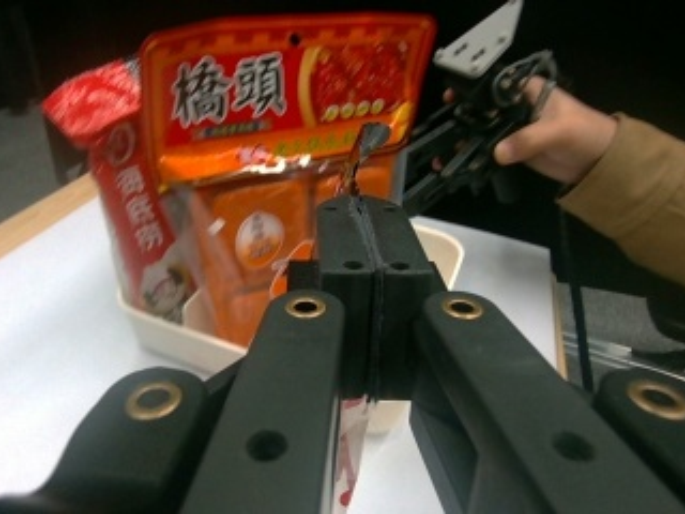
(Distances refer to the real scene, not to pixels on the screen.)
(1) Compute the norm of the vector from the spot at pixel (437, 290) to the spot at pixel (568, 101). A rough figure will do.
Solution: 0.38 metres
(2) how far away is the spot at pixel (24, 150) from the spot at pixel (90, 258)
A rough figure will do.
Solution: 1.94 metres
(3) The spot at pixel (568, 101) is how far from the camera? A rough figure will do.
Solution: 0.40 metres
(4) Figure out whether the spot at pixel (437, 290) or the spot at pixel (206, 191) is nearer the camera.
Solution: The spot at pixel (437, 290)
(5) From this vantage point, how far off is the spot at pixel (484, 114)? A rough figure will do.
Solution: 0.40 metres
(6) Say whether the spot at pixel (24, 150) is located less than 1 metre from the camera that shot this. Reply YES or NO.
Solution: NO
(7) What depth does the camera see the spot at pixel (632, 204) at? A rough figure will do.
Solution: 0.42 metres
